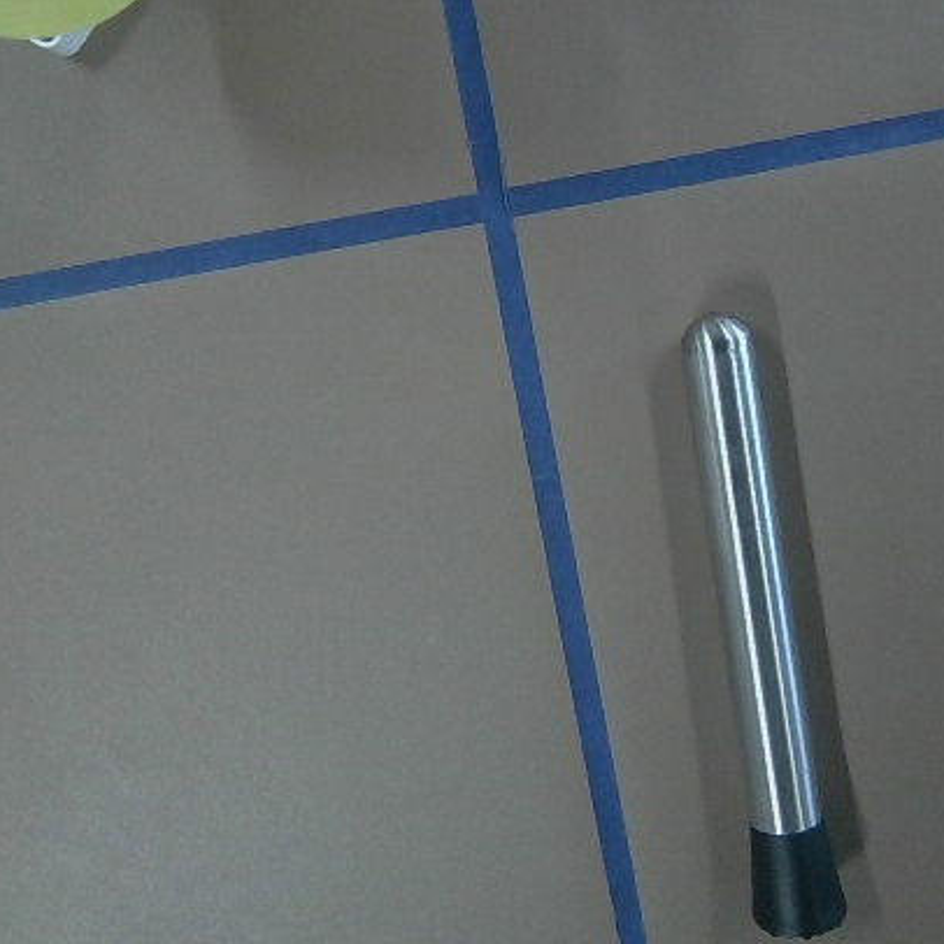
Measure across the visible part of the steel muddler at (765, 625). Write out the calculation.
True span ≈ 2.4 cm
Edge pixels: (725, 631), (797, 622)
Span in the image = √((797 − 725)² + (631 − 622)²) = 73 px
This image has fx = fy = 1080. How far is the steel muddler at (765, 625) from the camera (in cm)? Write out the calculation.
Depth = focal length × true span ÷ span in the image = 1080 × 2.4 ÷ 73 = 35.5 cm
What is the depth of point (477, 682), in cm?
37.5
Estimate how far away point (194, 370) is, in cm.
36.3
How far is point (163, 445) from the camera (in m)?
0.36
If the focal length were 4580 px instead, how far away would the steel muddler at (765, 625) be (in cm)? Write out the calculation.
Depth = focal length × true span ÷ span in the image = 4580 × 2.4 ÷ 73 = 150.6 cm
